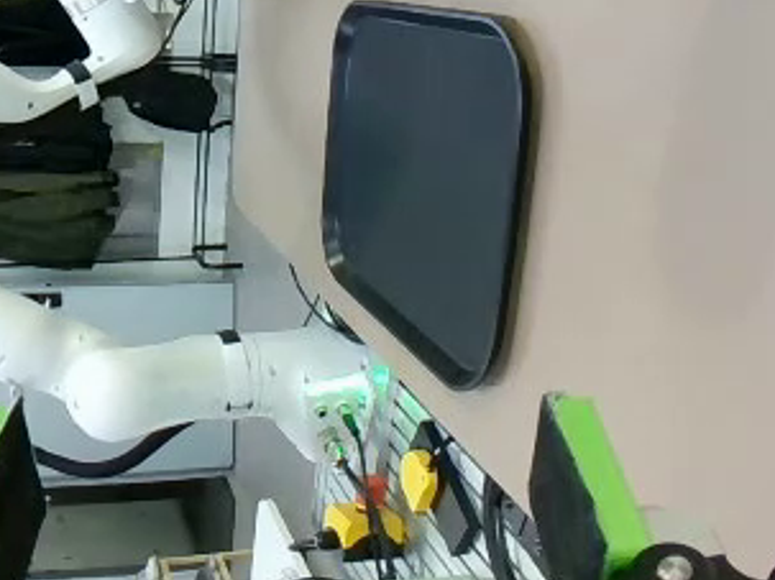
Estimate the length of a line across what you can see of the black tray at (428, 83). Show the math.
True size ≈ 26.7 cm
Edge pixels: (415, 354), (435, 12)
Size in the image = sqrt((435 - 415)^2 + (354 - 12)^2) = 343 px
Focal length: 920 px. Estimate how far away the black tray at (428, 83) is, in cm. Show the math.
Depth = focal length * true size / size in the image = 920 * 26.7 / 343 = 71.6 cm
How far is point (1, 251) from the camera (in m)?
4.258
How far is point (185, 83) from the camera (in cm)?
428.0
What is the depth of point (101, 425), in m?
1.064
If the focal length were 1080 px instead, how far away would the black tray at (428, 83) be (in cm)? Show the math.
Depth = focal length * true size / size in the image = 1080 * 26.7 / 343 = 84.1 cm
